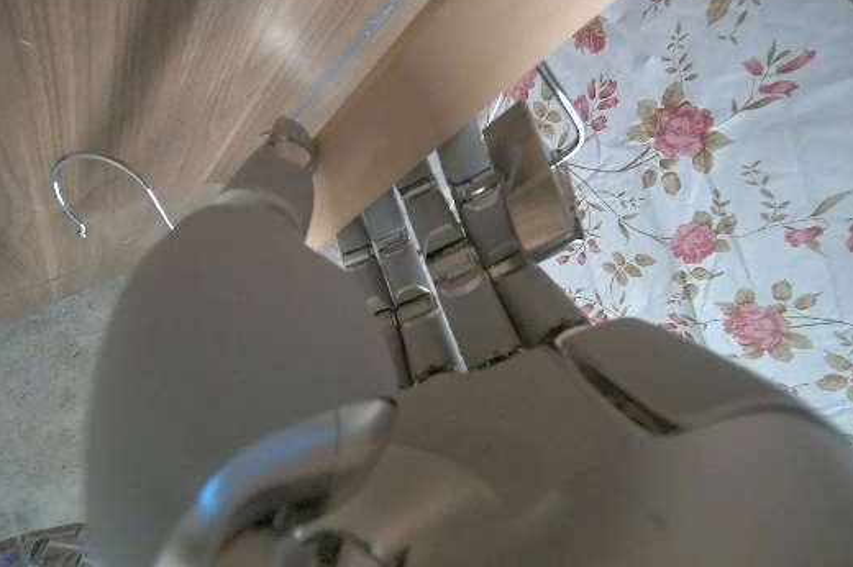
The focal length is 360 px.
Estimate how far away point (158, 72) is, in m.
0.247
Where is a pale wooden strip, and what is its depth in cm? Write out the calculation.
Location: (430, 76)
Edges: (402, 34), (473, 118)
Apparent span = √((473 - 402)² + (118 - 34)²) = 110 px
True span ≈ 2.9 cm
Depth = focal length × true span / apparent span = 360 × 2.9 / 110 = 9.5 cm
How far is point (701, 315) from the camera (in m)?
0.488
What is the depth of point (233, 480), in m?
0.044
